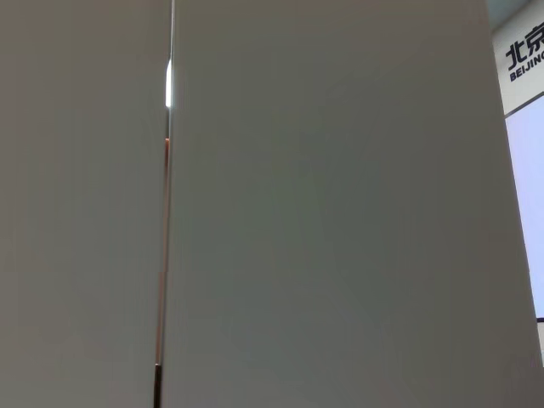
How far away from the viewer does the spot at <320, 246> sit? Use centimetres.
Maybe 53.0cm.
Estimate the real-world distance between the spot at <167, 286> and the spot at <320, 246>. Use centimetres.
Straight line: 15.9cm.
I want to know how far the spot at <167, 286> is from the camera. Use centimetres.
47.1cm from the camera.
